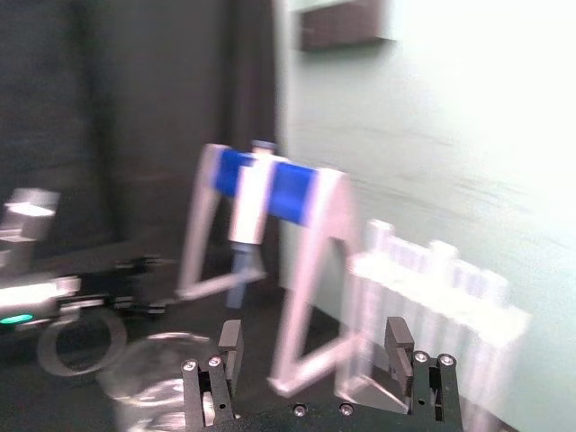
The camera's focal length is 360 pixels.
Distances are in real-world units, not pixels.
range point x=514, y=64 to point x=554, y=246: 30.4 cm
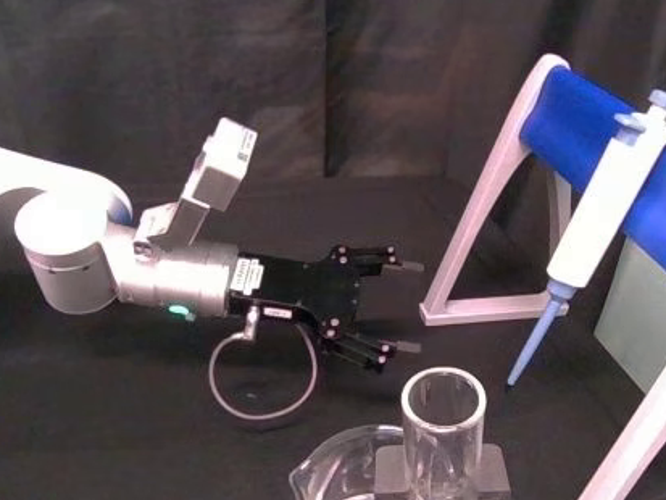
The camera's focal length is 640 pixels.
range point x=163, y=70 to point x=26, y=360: 39.9 cm
